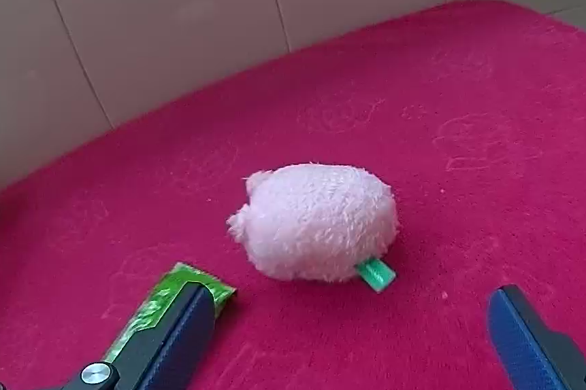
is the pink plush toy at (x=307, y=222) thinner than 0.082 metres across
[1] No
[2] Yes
2
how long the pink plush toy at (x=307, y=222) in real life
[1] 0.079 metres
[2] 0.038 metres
1
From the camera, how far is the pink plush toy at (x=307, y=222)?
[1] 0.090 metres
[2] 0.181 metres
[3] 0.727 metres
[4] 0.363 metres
2
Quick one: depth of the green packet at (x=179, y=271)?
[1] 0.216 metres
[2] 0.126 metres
1
